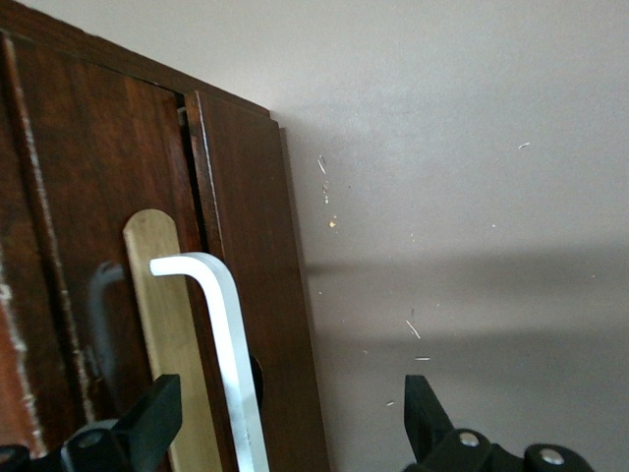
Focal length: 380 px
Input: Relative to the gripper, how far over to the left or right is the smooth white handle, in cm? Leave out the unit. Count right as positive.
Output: -3.5
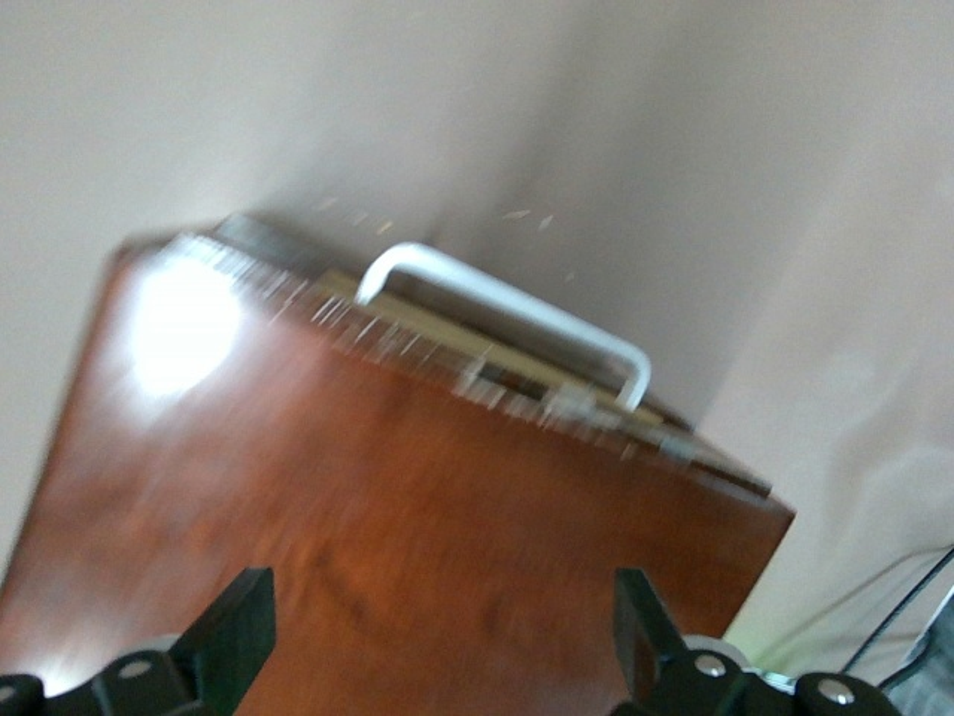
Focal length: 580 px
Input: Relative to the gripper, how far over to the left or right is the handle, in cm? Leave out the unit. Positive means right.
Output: -2.3
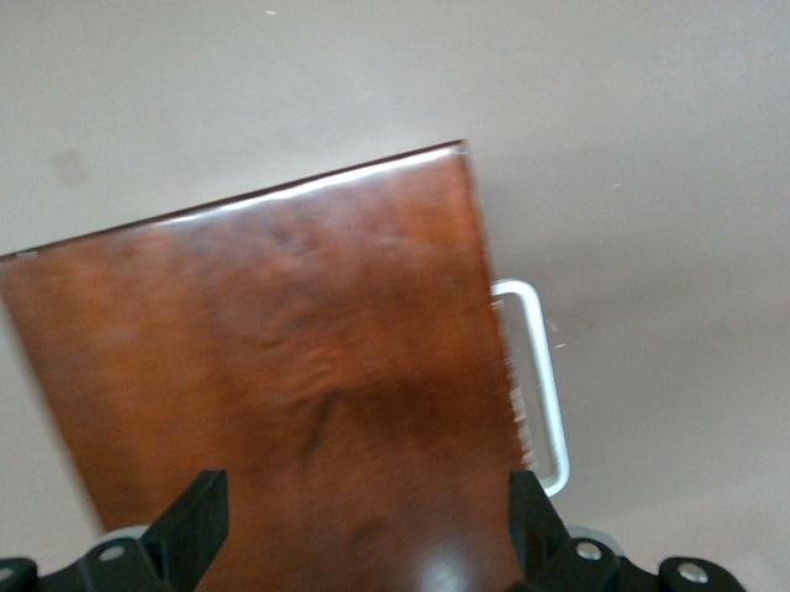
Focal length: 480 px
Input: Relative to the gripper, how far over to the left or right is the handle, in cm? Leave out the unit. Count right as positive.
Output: +14.8
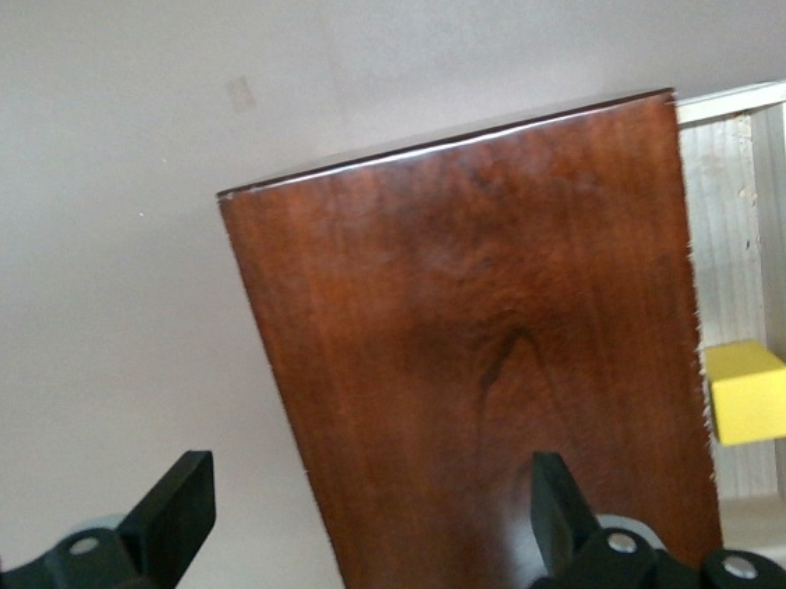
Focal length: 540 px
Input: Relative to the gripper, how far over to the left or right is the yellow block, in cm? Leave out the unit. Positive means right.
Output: +22.8
